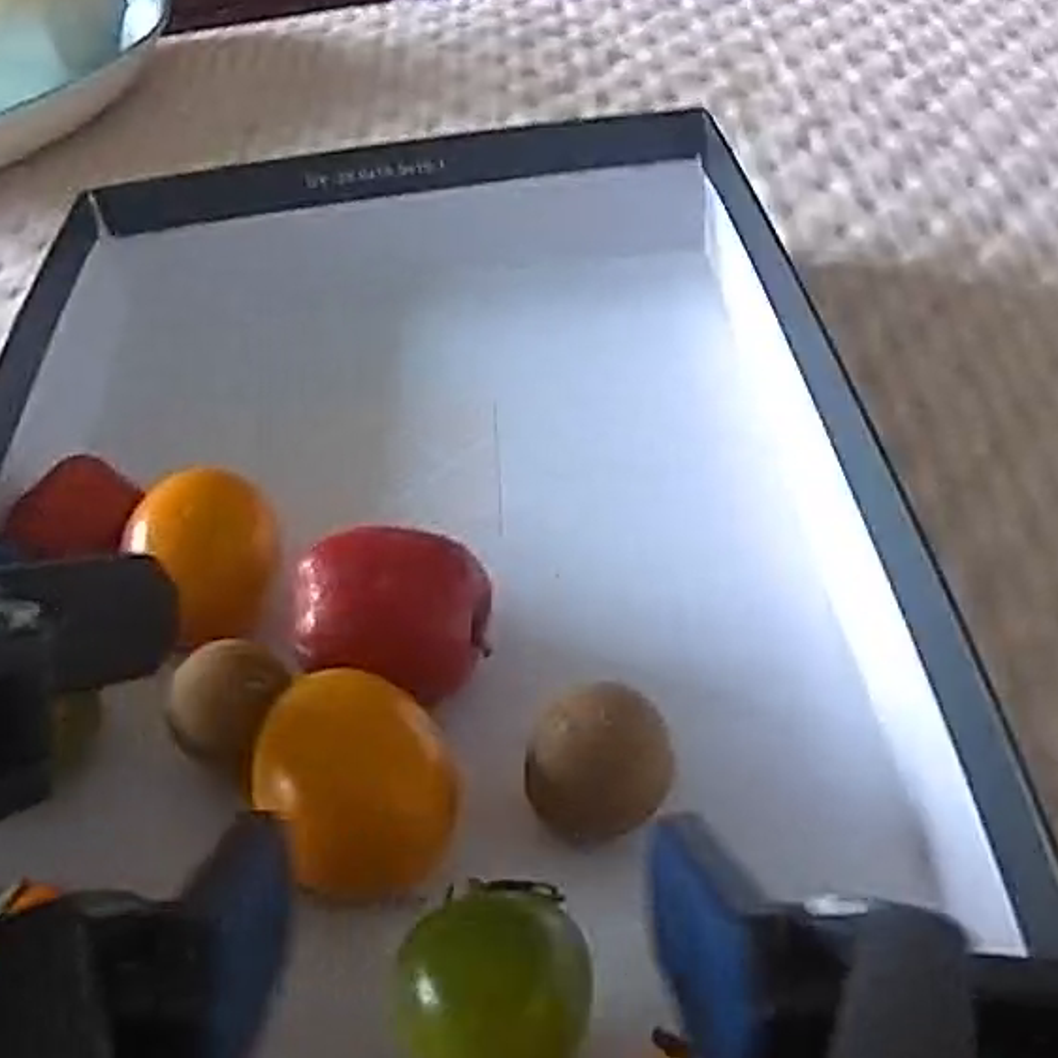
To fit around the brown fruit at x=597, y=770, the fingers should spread 24 millimetres.
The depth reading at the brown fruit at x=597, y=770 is 215 millimetres.
